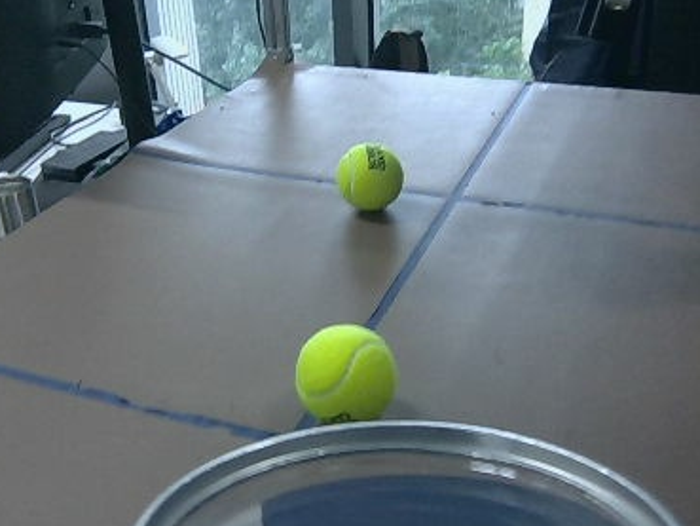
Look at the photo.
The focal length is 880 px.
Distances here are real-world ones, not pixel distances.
how far between pixel (545,190) and pixel (448,395)
My estimate is 36.6 cm.
What's the distance from my viewpoint to pixel (255,93)?
That's 124.4 cm.
Is it pixel (264,359) or pixel (545,190) that's farther from the camera?
Pixel (545,190) lies farther out.
Depth to pixel (363,105), please.
Depth: 118.7 cm.
What distance separates pixel (6,169) from the camera?
Close to 119.3 cm.
distance camera pixel (448,395)
The camera is 63.3 cm from pixel (448,395).
